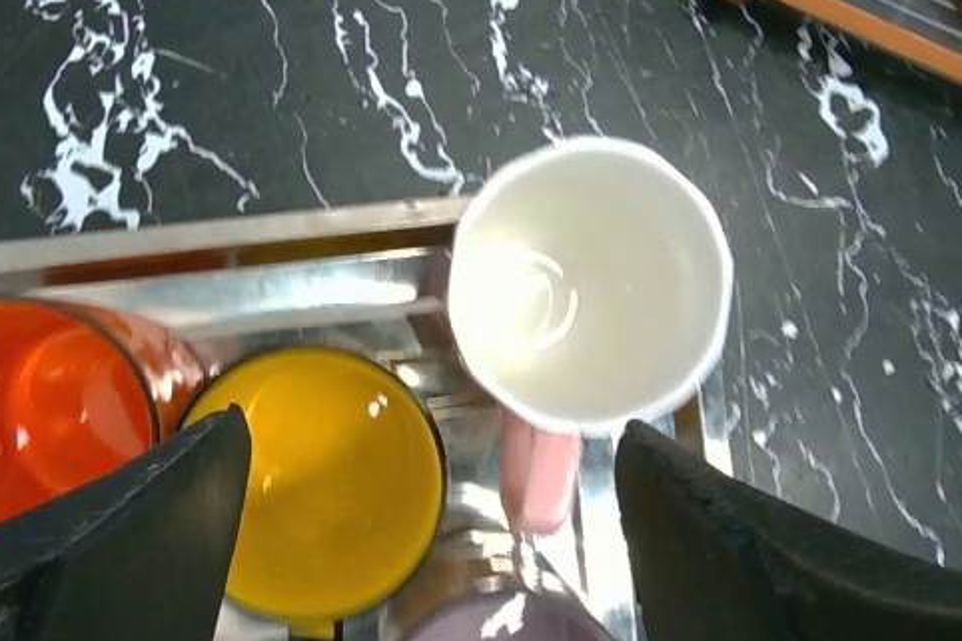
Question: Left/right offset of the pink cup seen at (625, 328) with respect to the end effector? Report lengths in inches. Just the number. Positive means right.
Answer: +2.4

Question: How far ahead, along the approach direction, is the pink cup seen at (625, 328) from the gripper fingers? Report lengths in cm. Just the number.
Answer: 7.9

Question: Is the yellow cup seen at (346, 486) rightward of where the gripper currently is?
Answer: no

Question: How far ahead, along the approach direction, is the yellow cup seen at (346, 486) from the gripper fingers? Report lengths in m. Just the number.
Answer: 0.042

